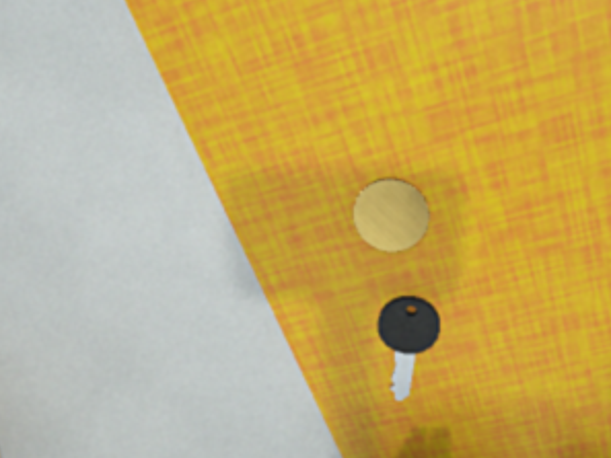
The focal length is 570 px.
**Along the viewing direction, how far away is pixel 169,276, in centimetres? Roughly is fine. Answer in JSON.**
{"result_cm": 21}

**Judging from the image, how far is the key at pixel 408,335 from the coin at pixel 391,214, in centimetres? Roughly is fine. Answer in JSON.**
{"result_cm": 4}

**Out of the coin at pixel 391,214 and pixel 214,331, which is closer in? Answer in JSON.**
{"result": "coin at pixel 391,214"}

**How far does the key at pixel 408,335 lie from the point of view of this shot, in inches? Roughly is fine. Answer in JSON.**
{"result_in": 8}

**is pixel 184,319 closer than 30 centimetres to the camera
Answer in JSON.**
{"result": true}

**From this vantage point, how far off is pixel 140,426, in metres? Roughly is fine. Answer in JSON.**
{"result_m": 0.24}

